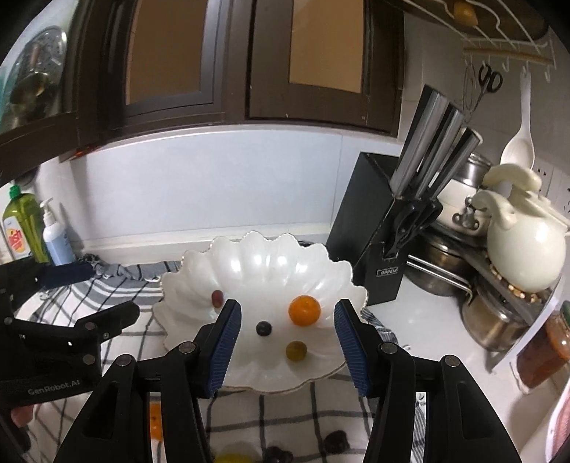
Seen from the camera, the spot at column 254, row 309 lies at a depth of 328 mm.
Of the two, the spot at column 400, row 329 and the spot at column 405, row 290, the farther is the spot at column 405, row 290.
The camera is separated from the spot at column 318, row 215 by 468 mm.
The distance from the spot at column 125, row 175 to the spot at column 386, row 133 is 567 mm.
